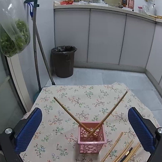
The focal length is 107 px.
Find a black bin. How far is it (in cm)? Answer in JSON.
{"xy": [63, 61], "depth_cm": 106.4}
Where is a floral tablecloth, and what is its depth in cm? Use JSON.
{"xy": [85, 101], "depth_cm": 51.3}
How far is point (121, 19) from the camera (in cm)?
100.8
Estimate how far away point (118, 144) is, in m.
0.329
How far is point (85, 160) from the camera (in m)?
0.279
